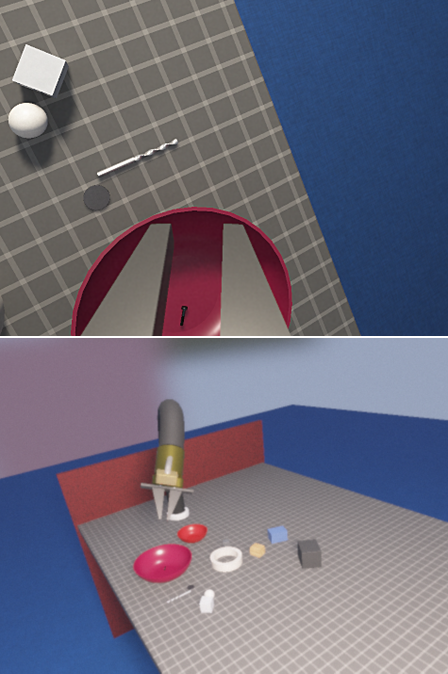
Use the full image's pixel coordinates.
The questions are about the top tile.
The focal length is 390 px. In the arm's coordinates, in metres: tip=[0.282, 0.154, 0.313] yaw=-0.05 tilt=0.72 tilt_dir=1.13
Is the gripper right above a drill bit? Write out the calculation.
Drill bit: at (134, 158)
Going straight down, the gripper lands at: (134, 163)
Gap right in the picture ≈ -0.001 m
Gap up in the picture ≈ 0.005 m
Picture right, in the arm's axes = (cos(yaw), sin(yaw)) = (cos(-0.05), sin(-0.05)) = (0.999, -0.050)
Picture up, in the arm's axes = (-sin(yaw), cos(yaw)) = (0.050, 0.999)
Move = gap right * picture right + gap up * picture up = -0.001 * (0.999, -0.050) + 0.005 * (0.050, 0.999) = (-0.001, 0.005) m
New position = tip + move = (0.282, 0.154) + (-0.001, 0.005) = (0.281, 0.159) m
Length of the move = sqrt((-0.001)^2 + 0.005^2) = 0.005 m
Lined up (within 0.02 m)? 0.005 < 0.02, so yes
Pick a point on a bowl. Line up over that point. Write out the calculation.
Bowl: at (186, 288)
Going straight down, the gripper lands at: (134, 163)
Gap right in the picture ≈ 0.045 m
Gap up in the picture ≈ -0.115 m
Picture right, in the arm's axes = (cos(yaw), sin(yaw)) = (cos(-0.05), sin(-0.05)) = (0.999, -0.050)
Picture up, in the arm's axes = (-sin(yaw), cos(yaw)) = (0.050, 0.999)
Move = gap right * picture right + gap up * picture up = 0.045 * (0.999, -0.050) + (-0.115) * (0.050, 0.999) = (0.039, -0.117) m
New position = tip + move = (0.282, 0.154) + (0.039, -0.117) = (0.321, 0.037) m
Length of the move = sqrt(0.039^2 + (-0.117)^2) = 0.123 m
Lined up to begin with (within 0.02 m)? 0.123 >= 0.02, so no
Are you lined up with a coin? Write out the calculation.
Coin: at (96, 197)
Going straight down, the gripper lands at: (134, 163)
Gap right in the picture ≈ -0.032 m
Gap up in the picture ≈ -0.028 m
Picture right, in the arm's axes = (cos(yaw), sin(yaw)) = (cos(-0.05), sin(-0.05)) = (0.999, -0.050)
Picture up, in the arm's axes = (-sin(yaw), cos(yaw)) = (0.050, 0.999)
Move = gap right * picture right + gap up * picture up = -0.032 * (0.999, -0.050) + (-0.028) * (0.050, 0.999) = (-0.033, -0.026) m
New position = tip + move = (0.282, 0.154) + (-0.033, -0.026) = (0.249, 0.128) m
Length of the move = sqrt((-0.033)^2 + (-0.026)^2) = 0.042 m
Lined up (within 0.02 m)? 0.042 >= 0.02, so no
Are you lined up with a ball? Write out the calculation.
Ball: at (27, 120)
Going straight down, the gripper lands at: (134, 163)
Gap right in the picture ≈ -0.078 m
Gap up in the picture ≈ 0.036 m
Picture right, in the arm's axes = (cos(yaw), sin(yaw)) = (cos(-0.05), sin(-0.05)) = (0.999, -0.050)
Picture up, in the arm's axes = (-sin(yaw), cos(yaw)) = (0.050, 0.999)
Move = gap right * picture right + gap up * picture up = -0.078 * (0.999, -0.050) + 0.036 * (0.050, 0.999) = (-0.076, 0.040) m
New position = tip + move = (0.282, 0.154) + (-0.076, 0.040) = (0.206, 0.194) m
Length of the move = sqrt((-0.076)^2 + 0.040^2) = 0.086 m
Lined up (within 0.02 m)? 0.086 >= 0.02, so no
